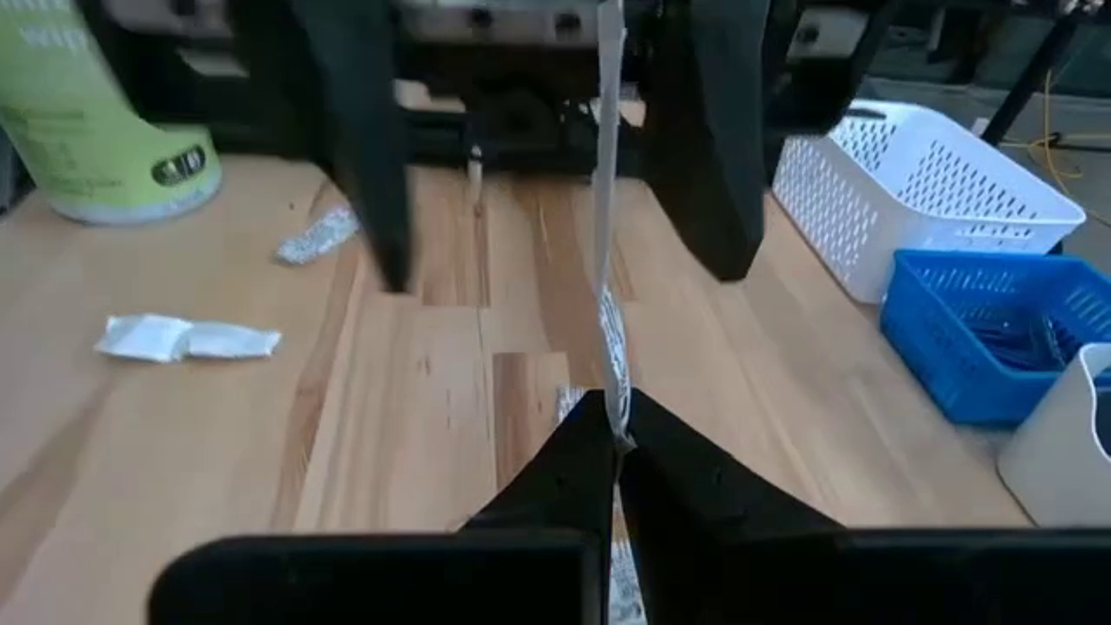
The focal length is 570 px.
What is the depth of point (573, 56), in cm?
13.7
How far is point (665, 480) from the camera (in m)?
0.070
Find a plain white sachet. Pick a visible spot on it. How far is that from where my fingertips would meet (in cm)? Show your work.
Where the fingertips would meet: pixel (620, 407), depth ≈ 10.9 cm
Plain white sachet: pixel (144, 337), depth ≈ 29.6 cm
Ahead = object depth - fingertip depth = 29.6 - 10.9 = 18.7 cm
Right of the fingertips ≈ -23.5 cm
Down from the fingertips ≈ -0.5 cm
Straight-line distance = √(ahead² + right² + down²) = √(18.7² + (-23.5)² + (-0.5)²) = 30.0 cm
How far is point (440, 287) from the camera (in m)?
0.372
